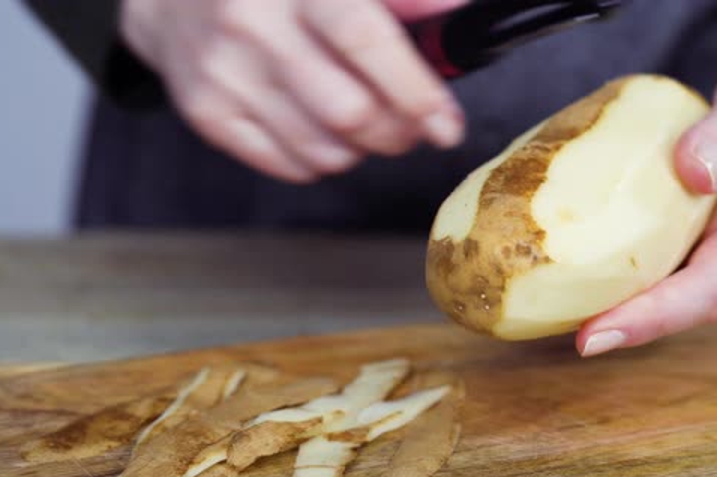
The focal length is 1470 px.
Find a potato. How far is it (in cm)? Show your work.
Position in the image: (570, 213)
Opposite edges: (447, 312), (705, 105)
Span in pixels = √((705 - 447)² + (312 - 105)²) = 331 px
True span ≈ 10.5 cm
Depth = focal length · true span / span in pixels = 1470 · 10.5 / 331 = 46.6 cm
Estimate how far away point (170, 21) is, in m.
0.589
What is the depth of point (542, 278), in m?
0.454
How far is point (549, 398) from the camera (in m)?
0.504
